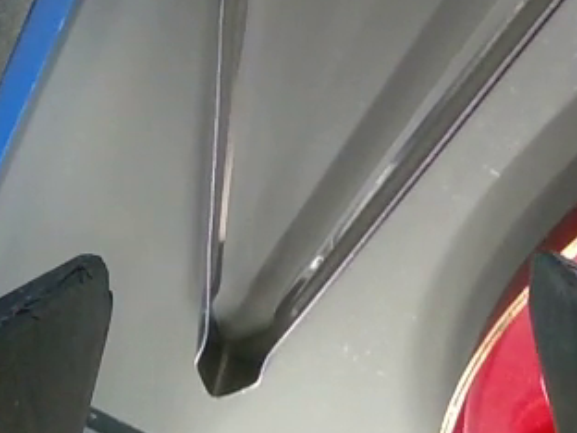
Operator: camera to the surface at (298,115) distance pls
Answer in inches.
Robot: 7.6 inches
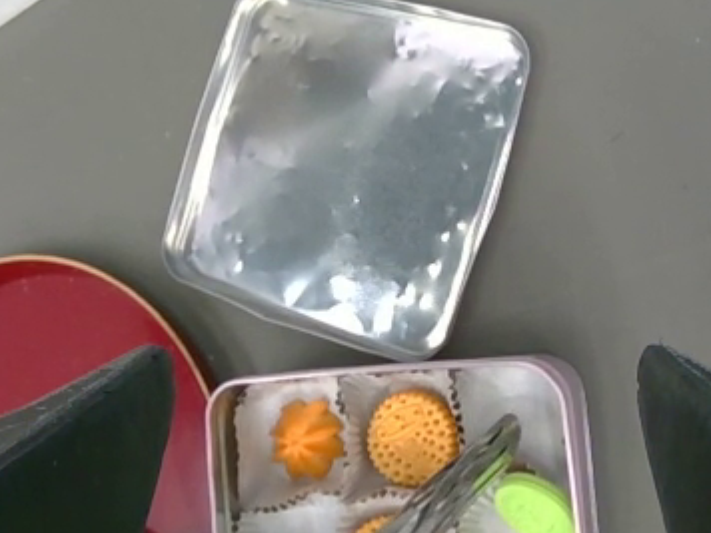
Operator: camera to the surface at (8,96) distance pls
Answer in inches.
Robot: 21.6 inches
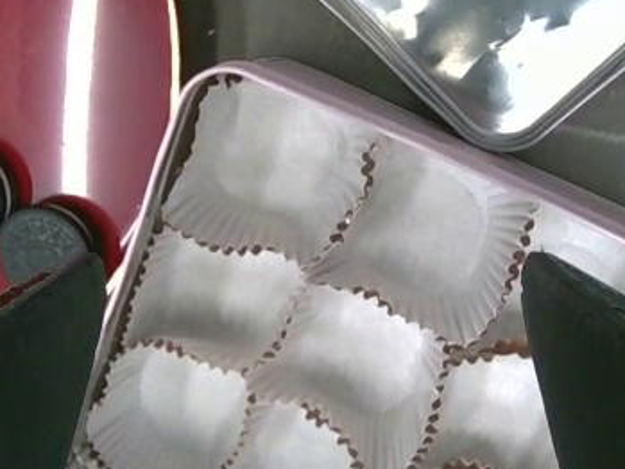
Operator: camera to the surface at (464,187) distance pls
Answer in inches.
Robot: 9.9 inches
